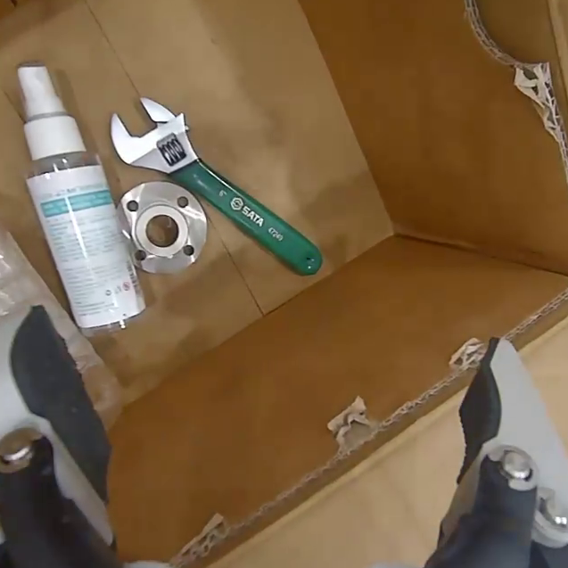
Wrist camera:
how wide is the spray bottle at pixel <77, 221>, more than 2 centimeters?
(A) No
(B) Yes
B
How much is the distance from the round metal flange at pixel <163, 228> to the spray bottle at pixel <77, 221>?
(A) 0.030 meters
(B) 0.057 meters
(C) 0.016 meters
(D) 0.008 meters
B
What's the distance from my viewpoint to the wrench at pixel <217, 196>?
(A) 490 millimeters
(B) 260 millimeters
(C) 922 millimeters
B
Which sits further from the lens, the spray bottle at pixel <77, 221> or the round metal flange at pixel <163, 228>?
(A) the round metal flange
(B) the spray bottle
A
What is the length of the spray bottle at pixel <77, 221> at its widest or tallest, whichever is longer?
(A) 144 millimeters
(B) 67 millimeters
A
